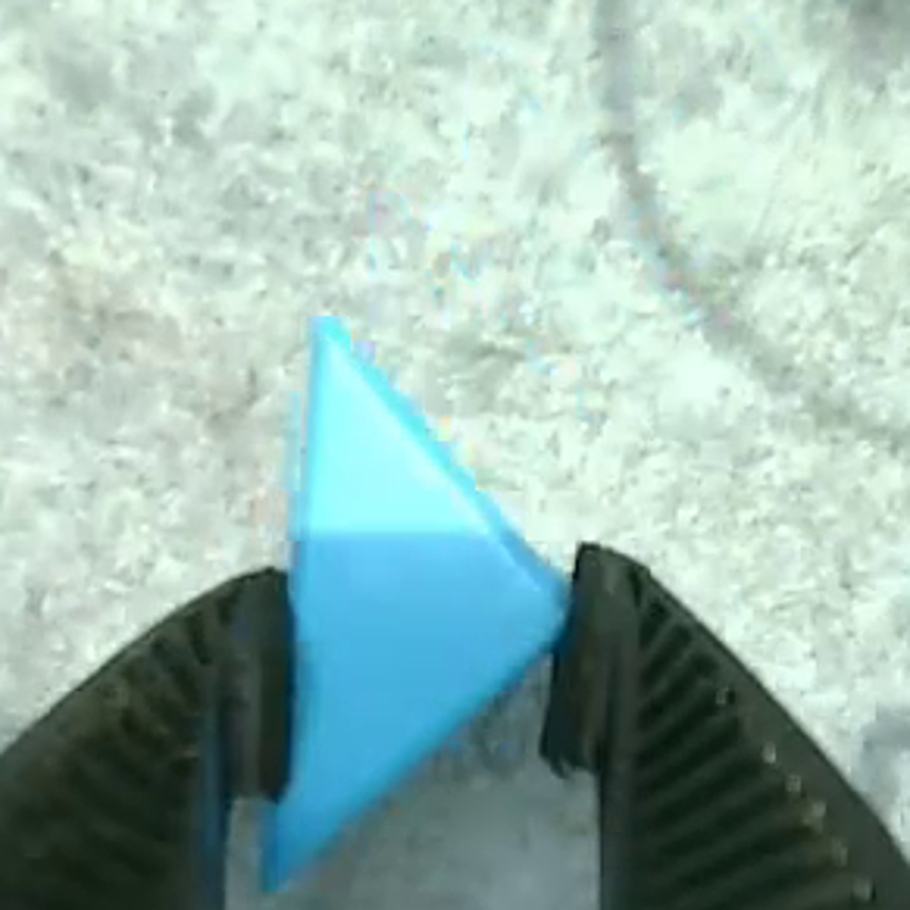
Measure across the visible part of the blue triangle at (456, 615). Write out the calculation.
Actual size ~ 2.4 cm
Opposite edges: (289, 602), (560, 623)
Size in pixels = sqrt((560 - 289)**2 + (623 - 602)**2) = 272 px
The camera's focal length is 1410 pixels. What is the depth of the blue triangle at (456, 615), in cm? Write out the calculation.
Depth = focal length * actual size / size in pixels = 1410 * 2.4 / 272 = 12.4 cm
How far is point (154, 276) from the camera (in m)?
0.140
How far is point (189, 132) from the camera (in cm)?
13.8
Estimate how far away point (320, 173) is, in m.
0.139
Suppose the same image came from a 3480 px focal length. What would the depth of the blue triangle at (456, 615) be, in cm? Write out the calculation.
Depth = focal length * actual size / size in pixels = 3480 * 2.4 / 272 = 30.7 cm
